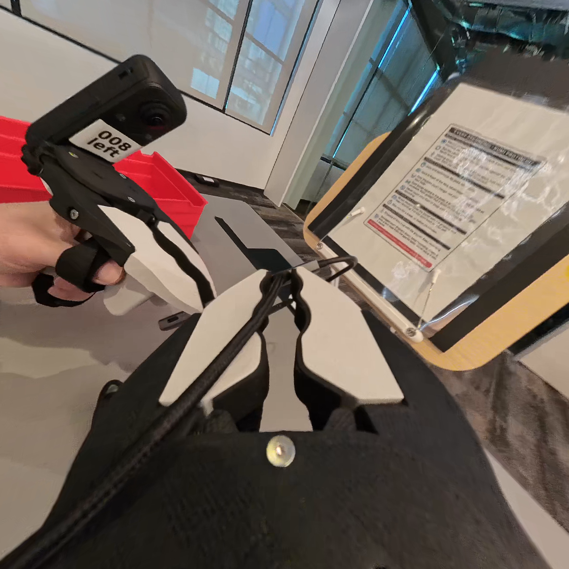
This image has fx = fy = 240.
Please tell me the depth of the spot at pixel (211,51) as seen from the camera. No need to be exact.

90 inches

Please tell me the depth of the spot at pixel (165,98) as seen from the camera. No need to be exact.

6 inches

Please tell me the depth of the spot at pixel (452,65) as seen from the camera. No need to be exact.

155 inches

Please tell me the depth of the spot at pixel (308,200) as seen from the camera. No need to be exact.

173 inches

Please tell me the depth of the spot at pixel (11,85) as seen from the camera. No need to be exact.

67 inches

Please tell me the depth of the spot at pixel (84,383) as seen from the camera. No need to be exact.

9 inches

